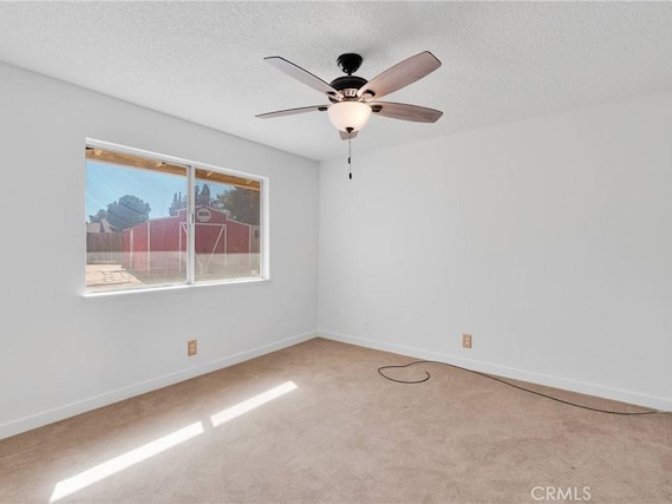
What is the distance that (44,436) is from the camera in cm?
217

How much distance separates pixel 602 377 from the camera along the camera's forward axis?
280 centimetres

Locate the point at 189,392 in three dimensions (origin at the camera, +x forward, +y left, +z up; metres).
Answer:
(2.87, 1.19, -1.14)

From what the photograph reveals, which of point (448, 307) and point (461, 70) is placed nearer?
point (461, 70)

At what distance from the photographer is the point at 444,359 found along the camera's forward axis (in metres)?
3.60

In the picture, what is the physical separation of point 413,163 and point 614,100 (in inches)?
66.8

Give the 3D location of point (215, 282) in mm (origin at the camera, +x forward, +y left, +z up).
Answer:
(3480, 1191, -304)

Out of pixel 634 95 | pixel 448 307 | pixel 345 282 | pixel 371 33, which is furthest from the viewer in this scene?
pixel 345 282

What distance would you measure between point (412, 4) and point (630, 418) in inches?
116

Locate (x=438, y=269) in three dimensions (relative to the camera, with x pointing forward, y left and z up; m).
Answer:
(3.66, -1.06, -0.18)

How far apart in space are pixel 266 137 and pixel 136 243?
1574 mm

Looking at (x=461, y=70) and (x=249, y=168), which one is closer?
(x=461, y=70)

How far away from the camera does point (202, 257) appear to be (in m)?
3.40

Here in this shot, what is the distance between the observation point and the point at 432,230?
3692 millimetres

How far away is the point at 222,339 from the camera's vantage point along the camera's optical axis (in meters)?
3.45

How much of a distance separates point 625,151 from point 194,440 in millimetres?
3658

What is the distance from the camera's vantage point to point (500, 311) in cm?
329

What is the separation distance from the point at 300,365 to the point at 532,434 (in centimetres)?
204

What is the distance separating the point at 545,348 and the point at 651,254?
3.49 ft

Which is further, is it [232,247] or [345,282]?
[345,282]

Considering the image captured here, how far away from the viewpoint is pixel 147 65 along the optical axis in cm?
215

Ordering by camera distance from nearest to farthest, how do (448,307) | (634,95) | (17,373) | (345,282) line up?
1. (17,373)
2. (634,95)
3. (448,307)
4. (345,282)

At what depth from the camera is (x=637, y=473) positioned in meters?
1.86
